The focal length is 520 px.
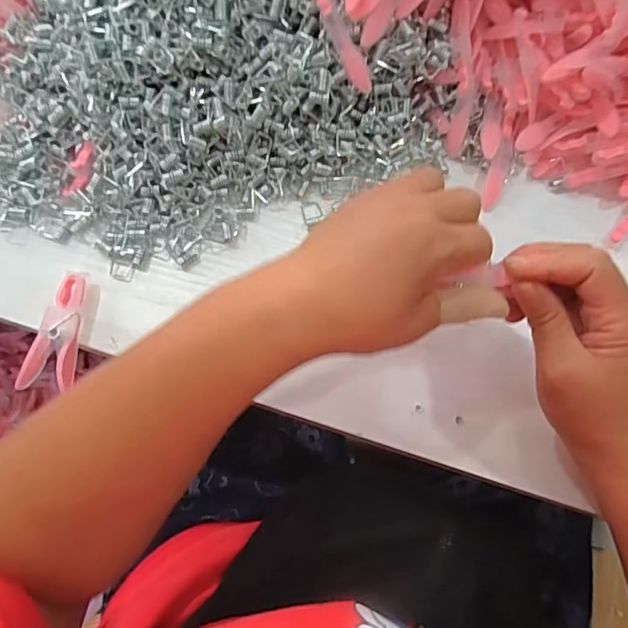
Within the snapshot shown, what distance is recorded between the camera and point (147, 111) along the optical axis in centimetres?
36.3

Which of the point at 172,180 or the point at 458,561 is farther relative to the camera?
the point at 172,180

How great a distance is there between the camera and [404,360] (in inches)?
13.43

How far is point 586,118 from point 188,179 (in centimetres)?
29.2

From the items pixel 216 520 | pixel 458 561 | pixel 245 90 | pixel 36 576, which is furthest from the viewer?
pixel 216 520

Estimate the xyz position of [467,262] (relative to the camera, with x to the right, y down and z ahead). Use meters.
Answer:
(0.077, -0.026, 0.252)

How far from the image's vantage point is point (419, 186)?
0.844 ft

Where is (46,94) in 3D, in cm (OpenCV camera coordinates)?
(-19.1, -15.9, 38.3)

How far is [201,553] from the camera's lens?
0.41 meters

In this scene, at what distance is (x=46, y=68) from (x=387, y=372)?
0.33 meters

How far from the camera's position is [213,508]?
44.6 cm

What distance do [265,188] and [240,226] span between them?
0.03 m

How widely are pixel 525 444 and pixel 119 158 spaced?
0.33 meters

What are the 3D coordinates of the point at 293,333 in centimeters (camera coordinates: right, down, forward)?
(-0.9, 0.9, 24.2)

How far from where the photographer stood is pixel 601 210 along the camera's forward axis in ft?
1.21

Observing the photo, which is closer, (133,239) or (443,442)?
(443,442)

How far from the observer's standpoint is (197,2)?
1.138ft

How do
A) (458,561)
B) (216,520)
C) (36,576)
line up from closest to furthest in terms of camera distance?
(36,576), (458,561), (216,520)

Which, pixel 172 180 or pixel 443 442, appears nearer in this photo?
pixel 443 442

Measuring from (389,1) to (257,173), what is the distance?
0.15 metres

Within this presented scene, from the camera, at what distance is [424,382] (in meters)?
0.34

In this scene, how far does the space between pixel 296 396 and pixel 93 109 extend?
0.784 ft

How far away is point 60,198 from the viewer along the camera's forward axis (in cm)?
38.3
